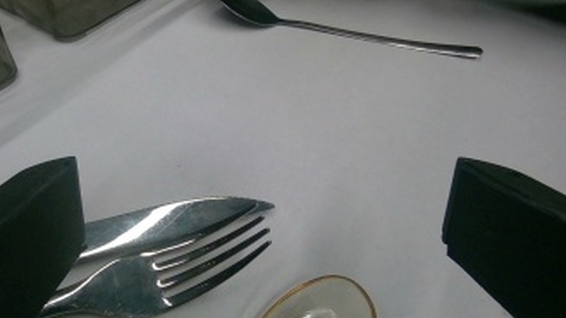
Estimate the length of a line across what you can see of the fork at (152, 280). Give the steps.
True span ≈ 2.2 cm
Endpoints: (144, 253), (162, 312)
Span in the image = √((162 − 144)² + (312 − 253)²) = 62 px
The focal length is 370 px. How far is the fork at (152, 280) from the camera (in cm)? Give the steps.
Depth = focal length × true span ÷ span in the image = 370 × 2.2 ÷ 62 = 13.1 cm
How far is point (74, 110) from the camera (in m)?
0.182
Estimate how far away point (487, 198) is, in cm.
7.0
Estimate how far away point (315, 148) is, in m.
0.181
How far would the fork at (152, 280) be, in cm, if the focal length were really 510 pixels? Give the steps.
Depth = focal length × true span ÷ span in the image = 510 × 2.2 ÷ 62 = 18.1 cm
